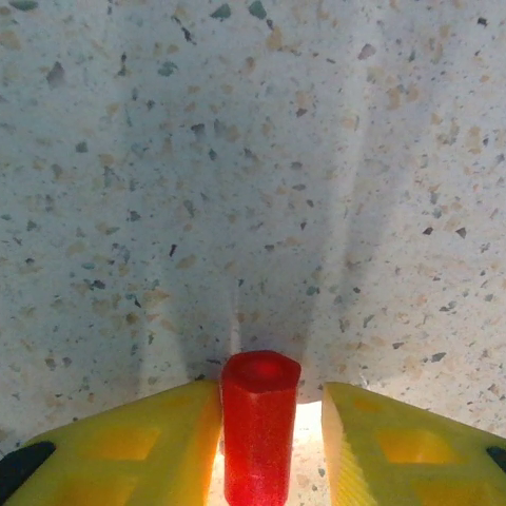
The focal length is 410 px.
- How far is it from the fingertips to the red pen cap seen at [260, 422]?
- about 0.6 inches
